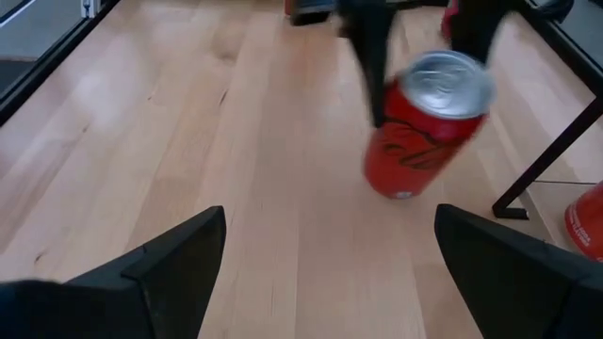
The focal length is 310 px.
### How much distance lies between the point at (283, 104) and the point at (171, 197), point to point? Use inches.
6 in

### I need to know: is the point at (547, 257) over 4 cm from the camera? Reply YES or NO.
YES

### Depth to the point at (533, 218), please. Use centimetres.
23 cm

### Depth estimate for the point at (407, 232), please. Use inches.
10 in

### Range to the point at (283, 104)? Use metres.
0.36 m

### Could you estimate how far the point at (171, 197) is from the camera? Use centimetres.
27 cm

